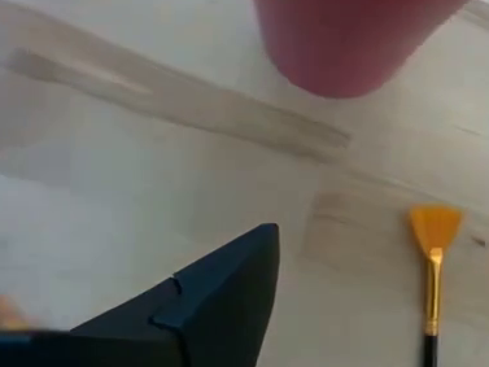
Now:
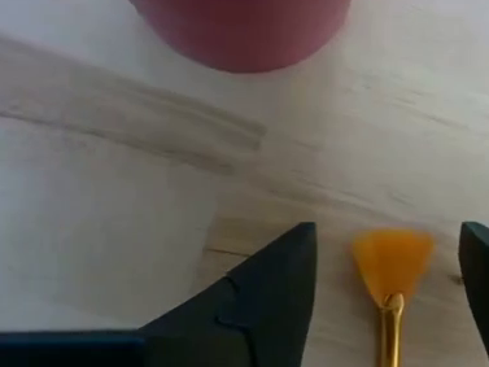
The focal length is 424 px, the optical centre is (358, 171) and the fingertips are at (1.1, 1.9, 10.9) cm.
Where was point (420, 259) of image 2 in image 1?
[454, 227]
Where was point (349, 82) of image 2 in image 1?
[407, 105]
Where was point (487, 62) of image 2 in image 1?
out of view
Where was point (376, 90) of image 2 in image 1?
[426, 110]
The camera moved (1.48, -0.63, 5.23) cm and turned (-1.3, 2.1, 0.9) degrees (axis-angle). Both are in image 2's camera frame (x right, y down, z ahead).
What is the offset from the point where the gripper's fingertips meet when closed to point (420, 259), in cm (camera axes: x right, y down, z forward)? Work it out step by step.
In image 1: (454, 227)
Lens distortion: small
Corrected for the turn = (454, 227) rotated by (1.3, -2.1, -0.9) degrees = (438, 215)
Disparity in y = 215 - 259 = -44 px
Pixels from centre = 215 - 171 = 44 px
Depth = (focal length · move down - pixels from centre · move ahead) / disparity = (424 · (-0.63) - 44 · 5.23) / (-44) = (-267.12 - 230.12) / (-44) = -497.24 / (-44) = 11.3 cm
Right of the camera = (x - centre x) · depth / focal length = (420 - 358) · 11.3 / 424 = 1.7 cm
Down from the camera = (y - centre y) · depth / focal length = (259 - 171) · 11.3 / 424 = 2.3 cm
From the fingertips = (right, down, depth) - fingertips = (1.7, 2.3, 11.3) - (1.1, 1.9, 10.9) = (0.6, 0.4, 0.4) cm
Between the fingers? yes
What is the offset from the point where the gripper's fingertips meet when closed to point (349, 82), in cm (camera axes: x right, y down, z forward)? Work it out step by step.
In image 1: (407, 105)
Lens distortion: small
Corrected for the turn = (407, 105) rotated by (1.3, -2.1, -0.9) degrees = (390, 95)
Disparity in x = 390 - 349 = 41 px
Pixels from centre = 390 - 358 = 32 px
Depth = (focal length · move right - pixels from centre · move ahead) / disparity = (424 · 1.48 - 32 · 5.23) / 41 = (627.52 - 167.36) / 41 = 460.16 / 41 = 11.2 cm
Right of the camera = (x - centre x) · depth / focal length = (349 - 358) · 11.2 / 424 = -0.2 cm
Down from the camera = (y - centre y) · depth / focal length = (82 - 171) · 11.2 / 424 = -2.4 cm
From the fingertips = (right, down, depth) - fingertips = (-0.2, -2.4, 11.2) - (1.1, 1.9, 10.9) = (-1.3, -4.3, 0.3) cm
Between the fingers? no
